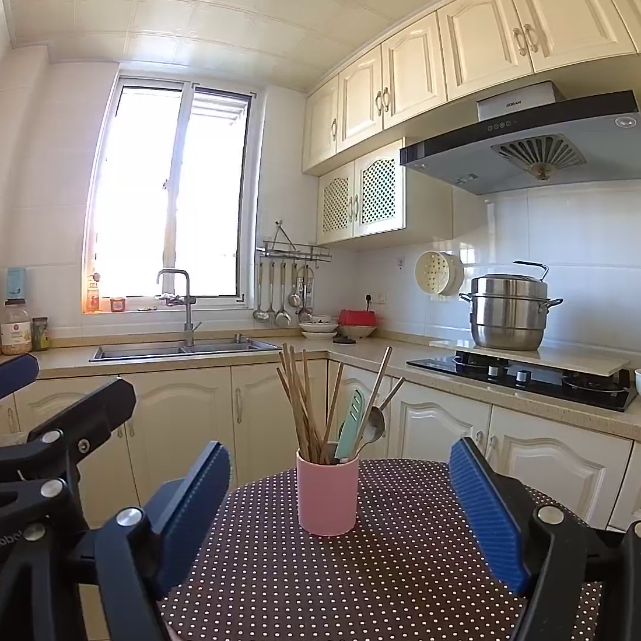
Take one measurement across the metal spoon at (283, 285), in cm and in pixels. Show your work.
True span ≈ 37.7 cm
Edge pixels: (283, 261), (283, 327)
Apparent span = 327 - 261 = 66 px
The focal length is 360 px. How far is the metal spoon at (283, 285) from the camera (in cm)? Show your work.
Distance = focal length * true span / apparent span = 360 * 37.7 / 66 = 205.6 cm
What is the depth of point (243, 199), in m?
1.896
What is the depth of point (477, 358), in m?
1.178
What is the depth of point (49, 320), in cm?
129.7
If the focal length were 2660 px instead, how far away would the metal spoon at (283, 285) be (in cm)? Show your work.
Distance = focal length * true span / apparent span = 2660 * 37.7 / 66 = 1519.4 cm
